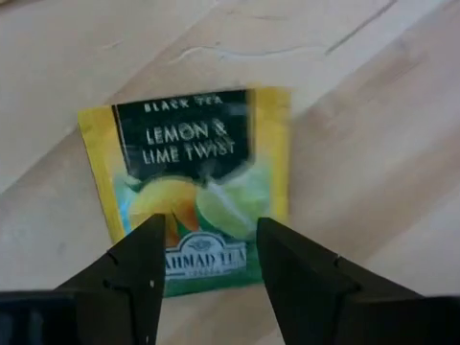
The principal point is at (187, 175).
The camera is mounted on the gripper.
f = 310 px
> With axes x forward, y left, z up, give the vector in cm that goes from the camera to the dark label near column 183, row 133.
10.0, 0.1, 1.3
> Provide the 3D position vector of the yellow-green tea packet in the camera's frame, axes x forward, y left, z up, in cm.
10.2, 0.0, 0.8
